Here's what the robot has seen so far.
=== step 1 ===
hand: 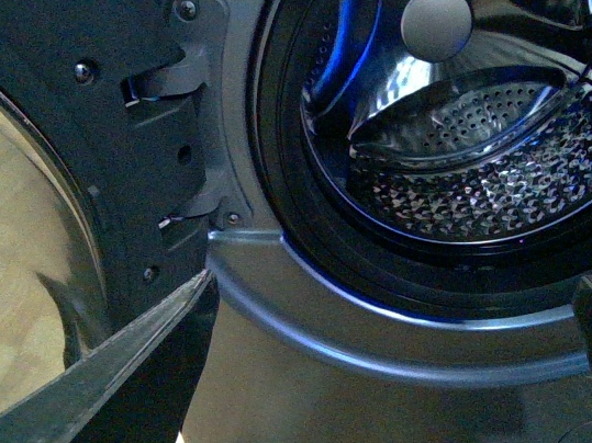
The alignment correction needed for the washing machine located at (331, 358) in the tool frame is 1.1 in to the left and 10.4 in down.
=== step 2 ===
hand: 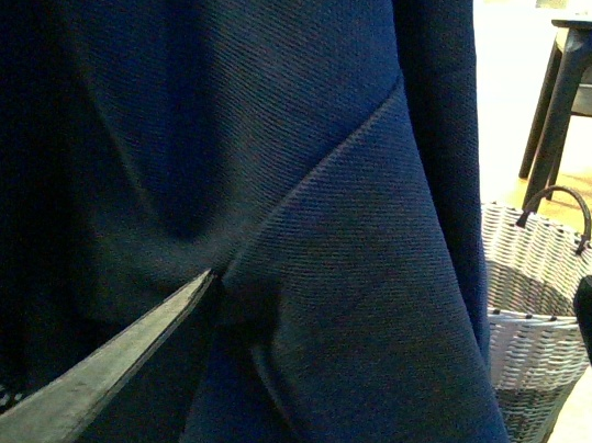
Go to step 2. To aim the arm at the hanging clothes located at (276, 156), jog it 0.9 in to the left and 1.4 in up.
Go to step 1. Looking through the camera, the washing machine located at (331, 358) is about 16.3 in away.
